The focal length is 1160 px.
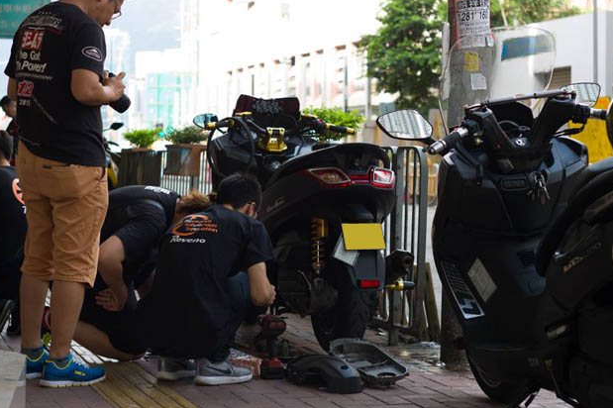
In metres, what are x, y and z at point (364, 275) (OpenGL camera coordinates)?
(0.32, -0.39, -6.40)

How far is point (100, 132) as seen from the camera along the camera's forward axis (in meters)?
5.71

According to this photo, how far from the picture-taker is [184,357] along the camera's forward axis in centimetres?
590

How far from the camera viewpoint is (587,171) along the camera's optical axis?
14.3 feet

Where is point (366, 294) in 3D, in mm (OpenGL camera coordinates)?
(341, -511, -6572)

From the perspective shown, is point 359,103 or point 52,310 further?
point 359,103

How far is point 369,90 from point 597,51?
1293cm

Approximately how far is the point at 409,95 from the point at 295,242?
40.3m

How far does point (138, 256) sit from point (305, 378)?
1.14m

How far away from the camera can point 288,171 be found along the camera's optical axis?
22.0 feet

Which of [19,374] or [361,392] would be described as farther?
[361,392]

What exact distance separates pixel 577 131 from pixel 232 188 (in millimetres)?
1794

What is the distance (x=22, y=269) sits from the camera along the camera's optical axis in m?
5.66

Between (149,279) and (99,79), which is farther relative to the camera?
(149,279)

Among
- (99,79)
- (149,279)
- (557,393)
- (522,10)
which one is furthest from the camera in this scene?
(522,10)

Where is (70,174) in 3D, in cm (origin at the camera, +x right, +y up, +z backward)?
(-111, 14, -552)

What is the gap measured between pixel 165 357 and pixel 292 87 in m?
59.3

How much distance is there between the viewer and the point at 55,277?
5.55m

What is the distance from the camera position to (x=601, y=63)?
43859 millimetres

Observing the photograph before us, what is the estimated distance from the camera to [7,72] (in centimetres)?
592

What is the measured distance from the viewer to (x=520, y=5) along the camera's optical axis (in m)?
53.8

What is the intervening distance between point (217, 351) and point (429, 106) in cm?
4069

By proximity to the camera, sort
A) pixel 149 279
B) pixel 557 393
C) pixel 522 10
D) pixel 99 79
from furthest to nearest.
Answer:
pixel 522 10 → pixel 149 279 → pixel 99 79 → pixel 557 393
